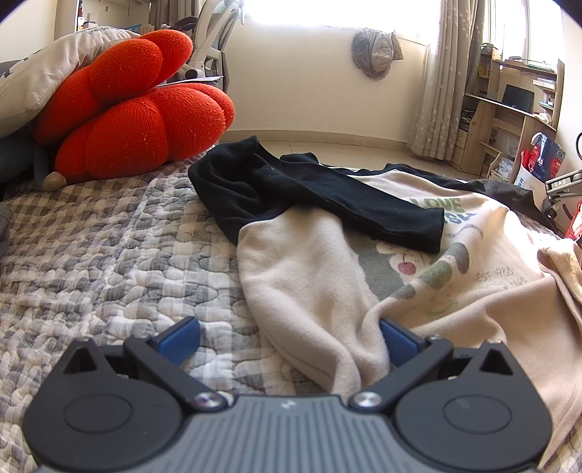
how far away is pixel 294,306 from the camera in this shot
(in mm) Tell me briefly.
Relative to the camera, pixel 294,306 sits at a depth of 150 mm.
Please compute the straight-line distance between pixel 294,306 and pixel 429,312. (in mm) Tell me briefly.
Taking depth into account, pixel 294,306 and pixel 429,312 are 85 mm apart.
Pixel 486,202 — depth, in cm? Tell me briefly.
From the lens, pixel 486,202 is about 26.8 cm away.
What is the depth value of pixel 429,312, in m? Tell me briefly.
The estimated depth of pixel 429,312 from the camera is 0.150 m.
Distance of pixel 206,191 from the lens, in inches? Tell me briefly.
Pixel 206,191 appears at a camera distance of 9.1 in.
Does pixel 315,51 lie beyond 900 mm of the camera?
Yes.
